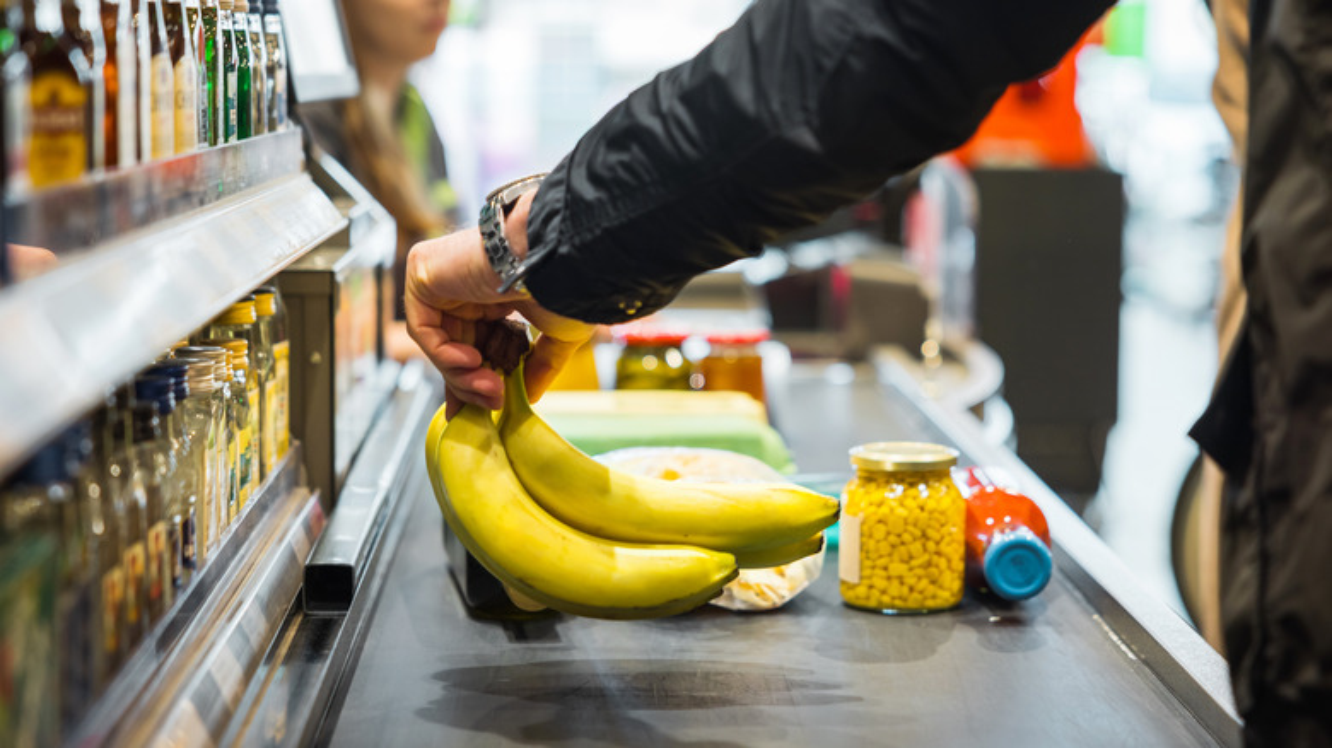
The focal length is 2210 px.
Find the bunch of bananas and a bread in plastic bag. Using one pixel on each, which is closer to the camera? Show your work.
Bunch of bananas: at (603, 520), depth ≈ 121.3 cm
Bread in plastic bag: at (724, 470), depth ≈ 140.3 cm
Comparison: 121.3 < 140.3
Closer: bunch of bananas
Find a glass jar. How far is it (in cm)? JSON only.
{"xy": [902, 530], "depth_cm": 129.4}
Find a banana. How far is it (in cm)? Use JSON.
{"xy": [653, 496], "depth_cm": 122.0}
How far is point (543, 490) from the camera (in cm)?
121.6
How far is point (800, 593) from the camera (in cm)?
136.1
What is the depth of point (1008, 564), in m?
1.32
